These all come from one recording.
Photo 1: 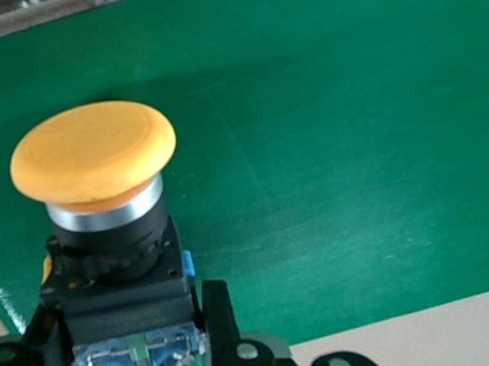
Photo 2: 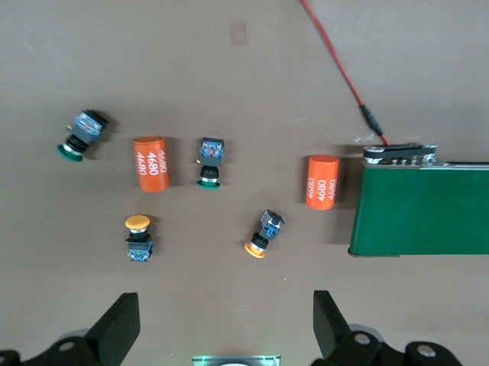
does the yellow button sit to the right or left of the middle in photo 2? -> left
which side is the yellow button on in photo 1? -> left
